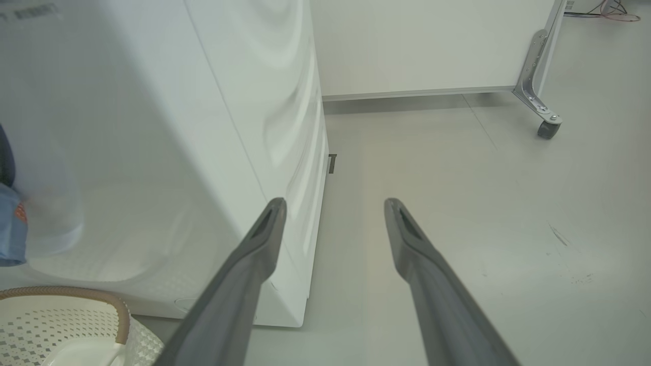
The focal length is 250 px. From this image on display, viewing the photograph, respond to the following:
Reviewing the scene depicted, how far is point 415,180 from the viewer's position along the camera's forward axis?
590mm

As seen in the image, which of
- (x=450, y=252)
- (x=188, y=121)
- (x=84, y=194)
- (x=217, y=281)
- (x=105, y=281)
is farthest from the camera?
(x=450, y=252)

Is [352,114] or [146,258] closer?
[146,258]

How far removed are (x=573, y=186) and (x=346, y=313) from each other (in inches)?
21.69

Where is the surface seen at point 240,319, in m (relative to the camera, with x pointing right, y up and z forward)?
(-0.020, -0.030, 0.065)

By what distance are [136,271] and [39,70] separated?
0.20m

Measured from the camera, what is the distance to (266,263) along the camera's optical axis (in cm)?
8.3

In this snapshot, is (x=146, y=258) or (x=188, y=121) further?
(x=146, y=258)

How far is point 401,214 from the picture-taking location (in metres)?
0.10

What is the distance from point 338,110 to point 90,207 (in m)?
0.85

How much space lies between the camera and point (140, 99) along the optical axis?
11.1 cm

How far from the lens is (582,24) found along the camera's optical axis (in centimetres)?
138.0

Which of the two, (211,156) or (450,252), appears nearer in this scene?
(211,156)

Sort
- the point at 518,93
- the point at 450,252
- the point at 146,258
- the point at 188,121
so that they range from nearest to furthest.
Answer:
the point at 188,121
the point at 146,258
the point at 450,252
the point at 518,93

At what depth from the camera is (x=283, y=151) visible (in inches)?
11.38

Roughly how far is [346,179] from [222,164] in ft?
1.59

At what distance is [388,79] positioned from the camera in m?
0.73

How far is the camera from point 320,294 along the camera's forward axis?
0.42 metres

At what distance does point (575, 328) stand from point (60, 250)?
0.61 metres

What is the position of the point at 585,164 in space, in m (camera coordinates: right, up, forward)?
(0.614, 0.089, 0.548)

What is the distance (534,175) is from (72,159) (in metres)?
0.74

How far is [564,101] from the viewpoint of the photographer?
75.6 cm

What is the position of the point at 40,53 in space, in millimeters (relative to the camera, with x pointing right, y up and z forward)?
(-112, 61, 97)
